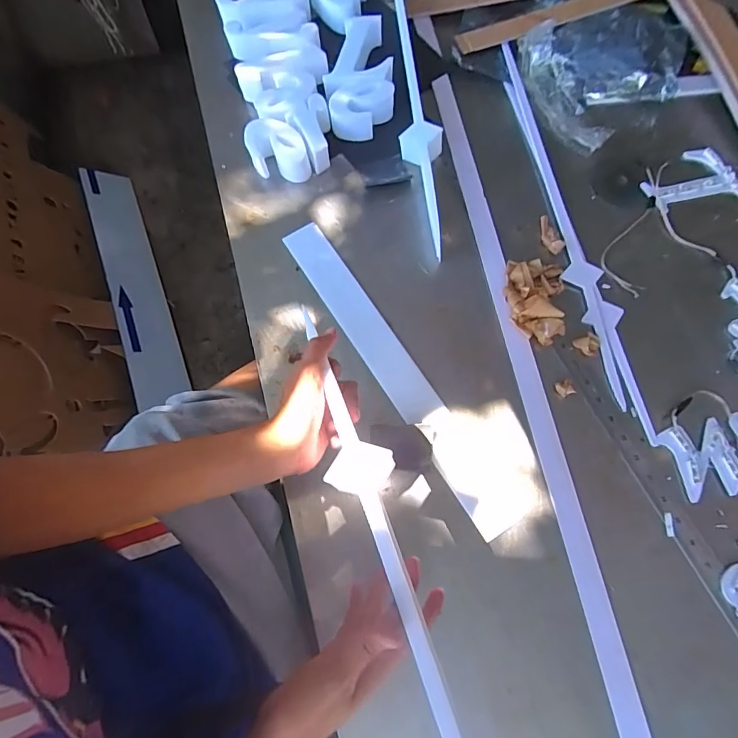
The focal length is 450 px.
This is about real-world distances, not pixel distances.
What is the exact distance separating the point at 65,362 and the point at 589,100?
1293mm

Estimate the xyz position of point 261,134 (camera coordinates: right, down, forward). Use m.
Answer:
(-0.149, -0.324, 0.633)

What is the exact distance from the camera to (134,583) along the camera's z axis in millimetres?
401

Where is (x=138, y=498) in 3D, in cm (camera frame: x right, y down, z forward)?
(-17.9, 10.1, 35.4)

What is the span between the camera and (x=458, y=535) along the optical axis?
486mm

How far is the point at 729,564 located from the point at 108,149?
2.15 metres

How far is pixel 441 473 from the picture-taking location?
50.3 centimetres

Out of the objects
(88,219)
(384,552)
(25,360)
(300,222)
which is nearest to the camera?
(384,552)

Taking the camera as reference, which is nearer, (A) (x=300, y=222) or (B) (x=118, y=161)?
(A) (x=300, y=222)

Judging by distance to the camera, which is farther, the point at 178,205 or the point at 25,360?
the point at 178,205

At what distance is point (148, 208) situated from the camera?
172.6 centimetres

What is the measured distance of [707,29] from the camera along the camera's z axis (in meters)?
0.69

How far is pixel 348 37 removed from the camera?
68.1cm

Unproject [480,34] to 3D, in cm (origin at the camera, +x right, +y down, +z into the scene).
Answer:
(17.2, -51.2, 69.3)

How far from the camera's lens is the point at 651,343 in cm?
54.9

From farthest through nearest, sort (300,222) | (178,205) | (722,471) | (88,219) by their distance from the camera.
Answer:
(178,205)
(88,219)
(300,222)
(722,471)

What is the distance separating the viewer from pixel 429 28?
72.7 cm

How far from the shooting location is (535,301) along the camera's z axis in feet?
1.68

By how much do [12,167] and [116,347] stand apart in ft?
2.04

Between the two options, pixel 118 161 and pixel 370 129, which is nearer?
pixel 370 129

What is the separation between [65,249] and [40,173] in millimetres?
308

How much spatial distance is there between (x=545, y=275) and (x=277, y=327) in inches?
13.74

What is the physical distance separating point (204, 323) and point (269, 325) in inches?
37.00
